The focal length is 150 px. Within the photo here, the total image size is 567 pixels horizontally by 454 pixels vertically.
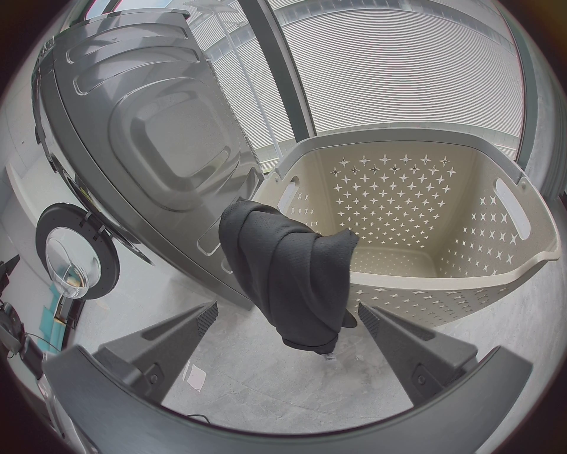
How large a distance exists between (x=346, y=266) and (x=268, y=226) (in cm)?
6.6

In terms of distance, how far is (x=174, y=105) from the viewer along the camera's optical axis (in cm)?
20.5

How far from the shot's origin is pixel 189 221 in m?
0.261

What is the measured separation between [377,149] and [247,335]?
1.859ft

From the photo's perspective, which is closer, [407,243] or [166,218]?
[166,218]

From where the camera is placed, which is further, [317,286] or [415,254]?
[415,254]

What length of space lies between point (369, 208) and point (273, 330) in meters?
0.416

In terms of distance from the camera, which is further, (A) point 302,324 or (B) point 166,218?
(B) point 166,218

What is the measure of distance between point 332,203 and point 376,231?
0.158 metres

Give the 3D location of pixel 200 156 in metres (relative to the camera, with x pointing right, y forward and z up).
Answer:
(-0.173, 0.275, 0.143)

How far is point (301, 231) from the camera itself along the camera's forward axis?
12.0cm

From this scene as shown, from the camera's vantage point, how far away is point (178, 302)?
0.558m

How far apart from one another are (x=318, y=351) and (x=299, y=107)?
2.495 ft

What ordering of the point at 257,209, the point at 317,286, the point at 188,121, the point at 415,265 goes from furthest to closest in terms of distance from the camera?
the point at 415,265 → the point at 188,121 → the point at 257,209 → the point at 317,286

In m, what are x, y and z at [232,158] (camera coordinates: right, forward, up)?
(-0.131, 0.362, 0.175)

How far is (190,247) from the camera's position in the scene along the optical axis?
262 mm

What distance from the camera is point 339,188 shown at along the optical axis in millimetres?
331

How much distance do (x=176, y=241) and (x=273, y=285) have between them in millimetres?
216

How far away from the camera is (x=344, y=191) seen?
332 millimetres

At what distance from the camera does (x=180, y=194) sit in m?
0.242

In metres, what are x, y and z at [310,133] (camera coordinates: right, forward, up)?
(0.119, 0.620, 0.419)

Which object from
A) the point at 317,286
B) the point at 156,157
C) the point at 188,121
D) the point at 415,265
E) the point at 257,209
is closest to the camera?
the point at 317,286

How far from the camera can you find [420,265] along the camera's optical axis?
1.118 feet
